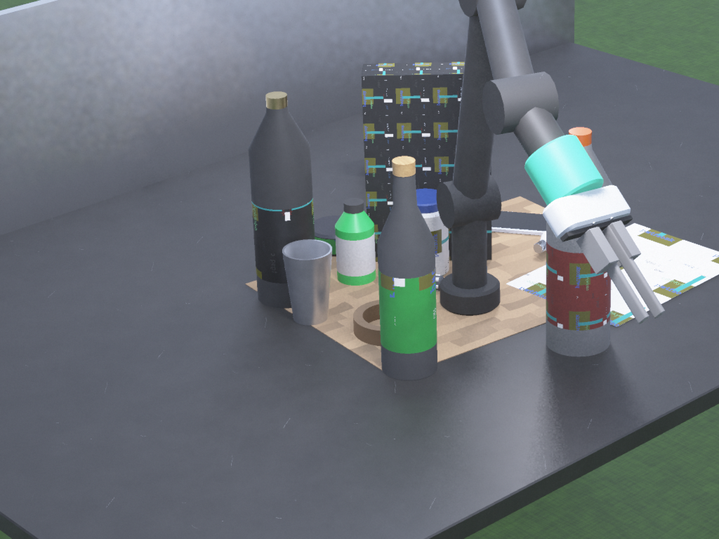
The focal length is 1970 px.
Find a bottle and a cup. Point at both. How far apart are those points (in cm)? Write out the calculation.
Bottle: at (355, 245), depth ~ 288.3 cm
Cup: at (308, 279), depth ~ 275.8 cm
Offset in the image plane ~ 8.2 cm
Depth offset = 288.3 - 275.8 = 12.5 cm
Total distance = sqrt(offset in the image plane**2 + depth offset**2) = sqrt(8.2**2 + 12.5**2) = 14.9 cm
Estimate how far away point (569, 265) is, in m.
2.628
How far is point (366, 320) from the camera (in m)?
2.787
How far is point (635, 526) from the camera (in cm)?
396.3
